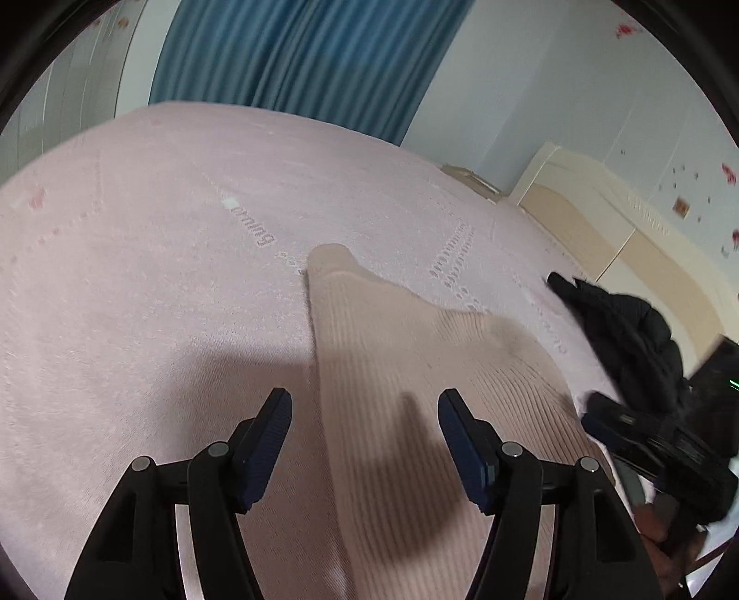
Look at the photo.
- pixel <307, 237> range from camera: 14.0 inches
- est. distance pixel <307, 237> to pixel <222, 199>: 5.8 inches
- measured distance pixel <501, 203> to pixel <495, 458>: 61.1 inches
